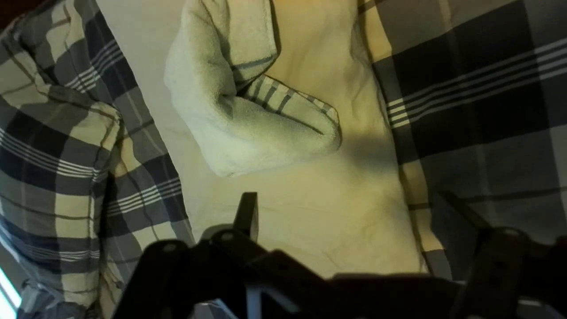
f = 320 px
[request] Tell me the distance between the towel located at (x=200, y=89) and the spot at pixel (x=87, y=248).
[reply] 0.760 m
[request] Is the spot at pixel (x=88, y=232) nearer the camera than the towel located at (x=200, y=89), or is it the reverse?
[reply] the towel located at (x=200, y=89)
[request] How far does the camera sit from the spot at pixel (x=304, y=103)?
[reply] 0.400 m
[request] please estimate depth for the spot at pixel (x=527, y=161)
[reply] 0.403 m
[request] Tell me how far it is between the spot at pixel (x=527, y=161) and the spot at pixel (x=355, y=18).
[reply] 0.274 m
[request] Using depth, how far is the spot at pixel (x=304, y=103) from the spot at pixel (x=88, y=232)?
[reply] 0.761 m
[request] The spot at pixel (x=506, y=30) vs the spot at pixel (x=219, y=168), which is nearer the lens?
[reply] the spot at pixel (x=506, y=30)
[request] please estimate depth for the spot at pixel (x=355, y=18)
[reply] 0.379 m
